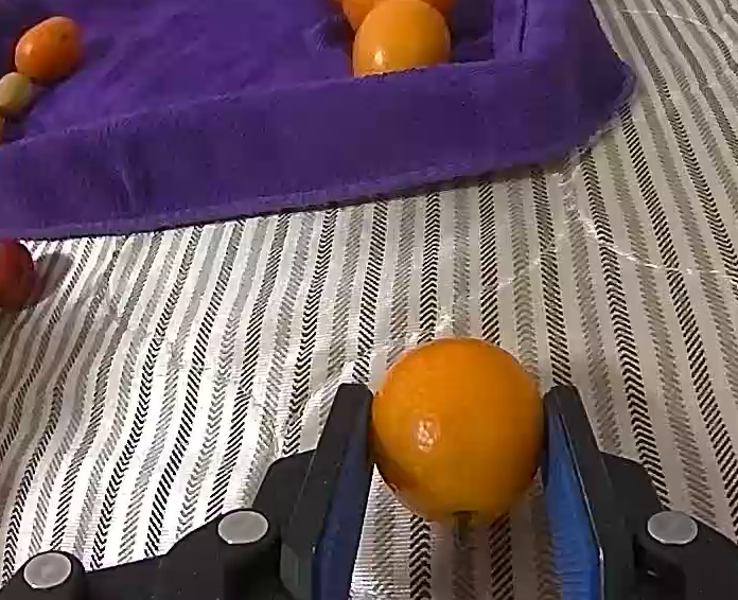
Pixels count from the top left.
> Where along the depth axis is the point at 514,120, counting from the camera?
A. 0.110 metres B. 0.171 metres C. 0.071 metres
B
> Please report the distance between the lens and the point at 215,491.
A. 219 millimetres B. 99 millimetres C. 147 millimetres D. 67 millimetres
C
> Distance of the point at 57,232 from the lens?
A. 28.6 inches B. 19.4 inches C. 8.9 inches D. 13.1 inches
C
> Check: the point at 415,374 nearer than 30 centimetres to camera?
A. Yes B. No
A
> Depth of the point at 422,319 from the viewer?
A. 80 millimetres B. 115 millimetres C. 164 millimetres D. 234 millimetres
C
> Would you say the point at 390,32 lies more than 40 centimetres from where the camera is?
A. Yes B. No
B
